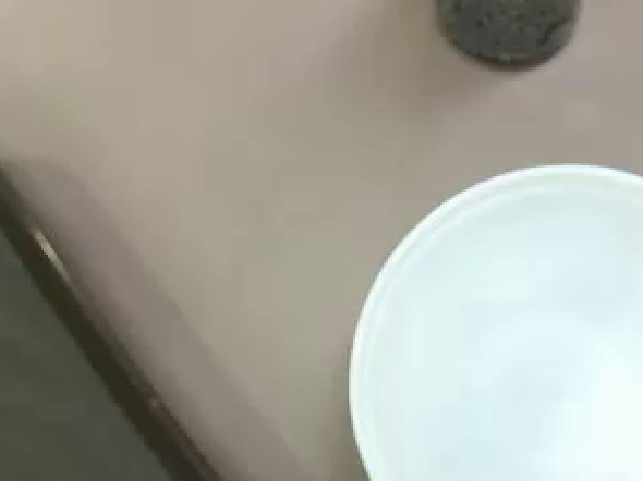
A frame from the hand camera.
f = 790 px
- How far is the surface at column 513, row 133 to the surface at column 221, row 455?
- 14.4cm.
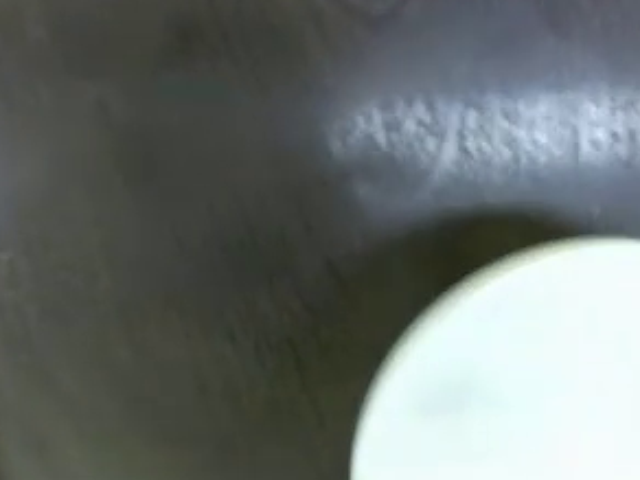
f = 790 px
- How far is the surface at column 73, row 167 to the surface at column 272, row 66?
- 5.8cm.
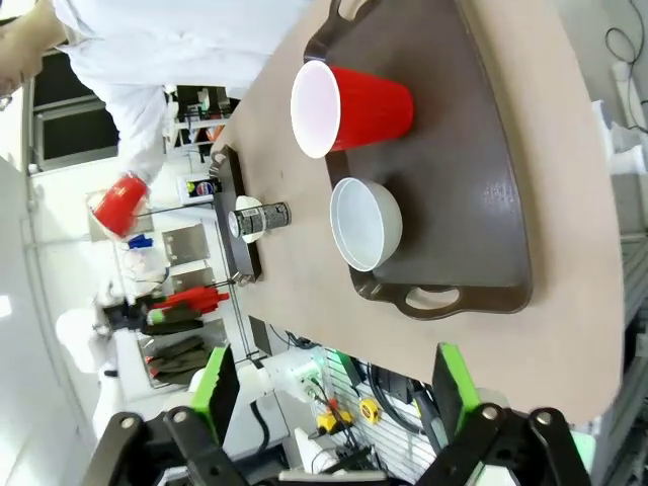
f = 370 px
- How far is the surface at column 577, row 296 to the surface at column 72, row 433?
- 498.3cm.
